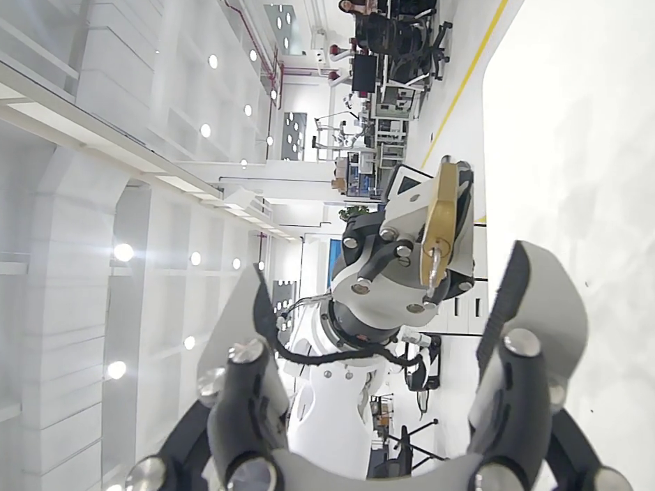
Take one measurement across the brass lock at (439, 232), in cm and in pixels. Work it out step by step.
Real size ≈ 5.5 cm
Edge pixels: (431, 288), (451, 162)
Size in the image = sqrt((451 - 431)^2 + (288 - 162)^2) = 128 px
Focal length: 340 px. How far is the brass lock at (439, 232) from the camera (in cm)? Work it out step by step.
Distance from the camera = focal length * real size / size in the image = 340 * 5.5 / 128 = 14.6 cm
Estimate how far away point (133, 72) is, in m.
3.098
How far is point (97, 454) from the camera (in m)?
3.015
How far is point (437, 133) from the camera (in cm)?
391.6
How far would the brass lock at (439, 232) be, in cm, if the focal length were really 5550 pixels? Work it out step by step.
Distance from the camera = focal length * real size / size in the image = 5550 * 5.5 / 128 = 238.5 cm
